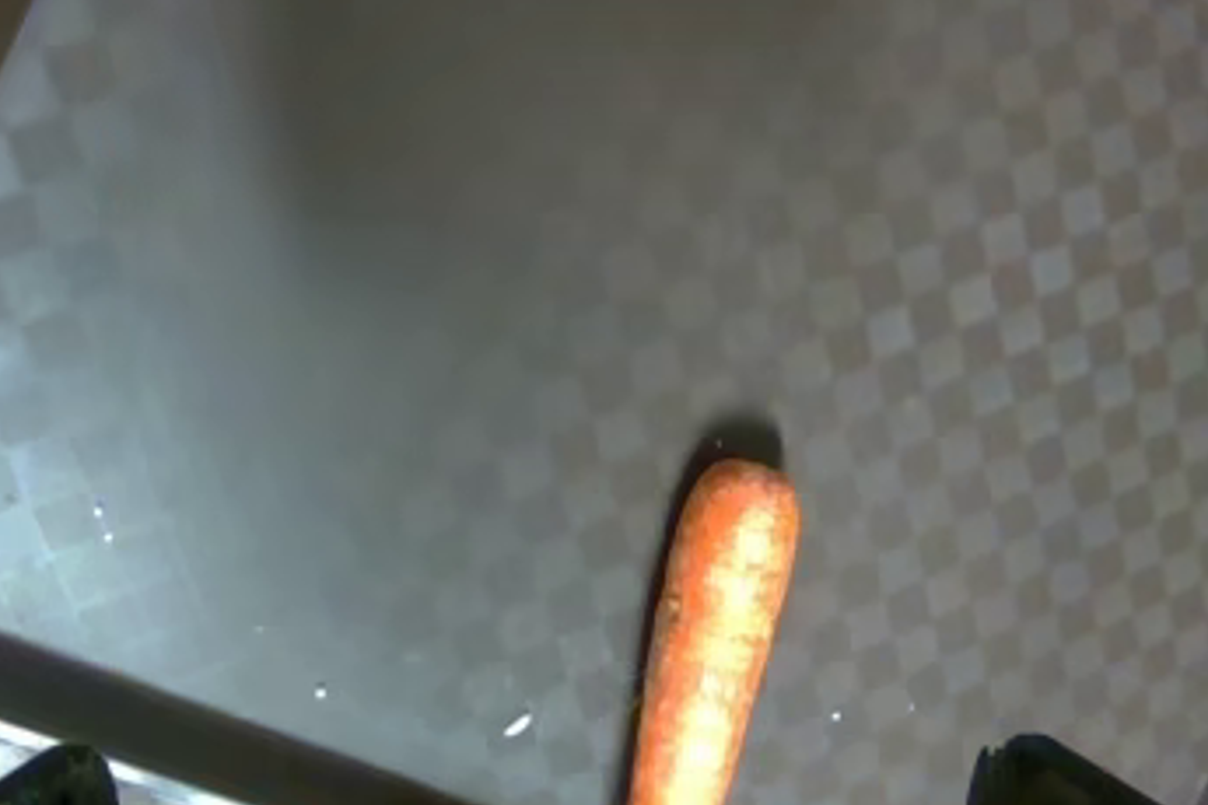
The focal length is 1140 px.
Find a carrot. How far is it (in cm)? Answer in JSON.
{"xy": [726, 586], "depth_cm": 26.6}
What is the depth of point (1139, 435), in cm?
31.7
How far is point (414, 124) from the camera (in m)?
0.25
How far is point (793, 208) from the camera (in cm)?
27.8
